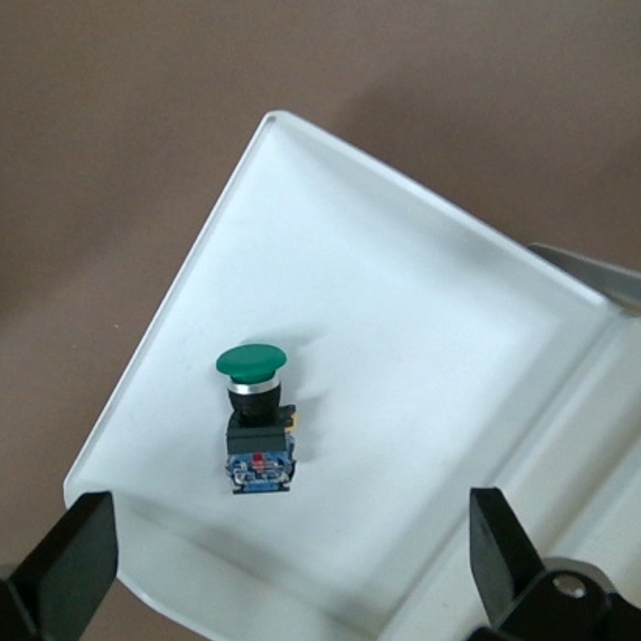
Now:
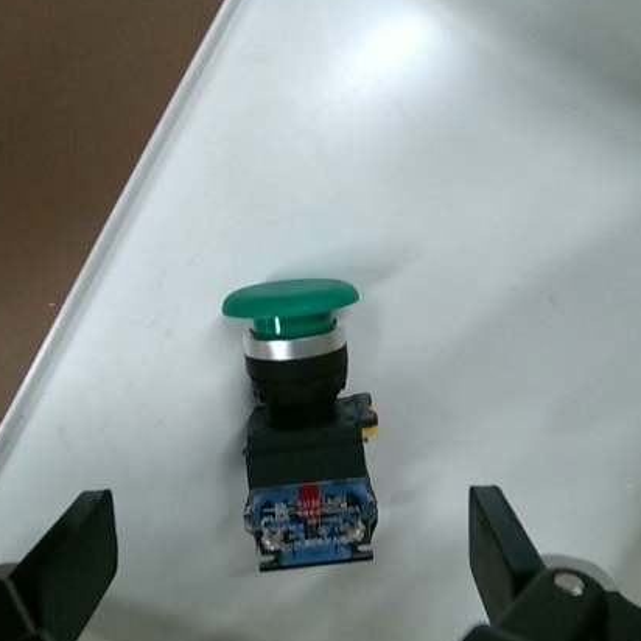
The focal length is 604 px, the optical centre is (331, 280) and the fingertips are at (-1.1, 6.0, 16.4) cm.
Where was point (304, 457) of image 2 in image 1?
[255, 441]
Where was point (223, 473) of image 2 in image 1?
[217, 442]
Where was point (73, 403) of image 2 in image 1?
[138, 403]
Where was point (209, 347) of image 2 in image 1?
[210, 376]
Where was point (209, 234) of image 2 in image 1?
[211, 317]
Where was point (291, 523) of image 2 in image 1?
[248, 471]
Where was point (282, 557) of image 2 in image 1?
[244, 487]
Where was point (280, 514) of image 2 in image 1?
[243, 467]
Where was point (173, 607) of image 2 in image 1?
[190, 509]
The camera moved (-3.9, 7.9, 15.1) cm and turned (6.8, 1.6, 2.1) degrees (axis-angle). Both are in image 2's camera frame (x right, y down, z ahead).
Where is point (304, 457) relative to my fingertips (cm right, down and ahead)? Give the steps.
Match in image 1: (255, 441)
Lens distortion: small
Without the rotation = (255, 441) rotated by (-6.8, -1.6, -2.1) degrees = (242, 525)
Shift in y = 525 − 457 = 68 px
Pixels from centre = 525 − 280 = 245 px
Depth = (focal length × move down − pixels from centre × move ahead) ÷ shift = (604 × 7.9 − 245 × 15.1) ÷ 68 = (4771.6 − 3699.5) ÷ 68 = 1072.1 ÷ 68 = 15.8 cm
Right of the camera = (x − centre x) × depth ÷ focal length = (304 − 331) × 15.8 ÷ 604 = -0.7 cm
Down from the camera = (y − centre y) × depth ÷ focal length = (457 − 280) × 15.8 ÷ 604 = 4.6 cm
From the fingertips = (right, down, depth) − fingertips = (-0.7, 4.6, 15.8) − (-1.1, 6.0, 16.4) = (0.4, -1.4, -0.6) cm
Between the fingers? maybe
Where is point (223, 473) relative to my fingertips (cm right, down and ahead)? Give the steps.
Match in image 1: (217, 442)
Lens distortion: small
Without the rotation = (217, 442) rotated by (-6.8, -1.6, -2.1) degrees = (202, 528)
Shift in y = 528 − 473 = 55 px
Pixels from centre = 528 − 280 = 248 px
Depth = (focal length × move down − pixels from centre × move ahead) ÷ shift = (604 × 7.9 − 248 × 15.1) ÷ 55 = (4771.6 − 3744.8) ÷ 55 = 1026.8 ÷ 55 = 18.7 cm
Right of the camera = (x − centre x) × depth ÷ focal length = (223 − 331) × 18.7 ÷ 604 = -3.3 cm
Down from the camera = (y − centre y) × depth ÷ focal length = (473 − 280) × 18.7 ÷ 604 = 6.0 cm
From the fingertips = (right, down, depth) − fingertips = (-3.3, 6.0, 18.7) − (-1.1, 6.0, 16.4) = (-2.2, 0.0, 2.3) cm
Between the fingers? no
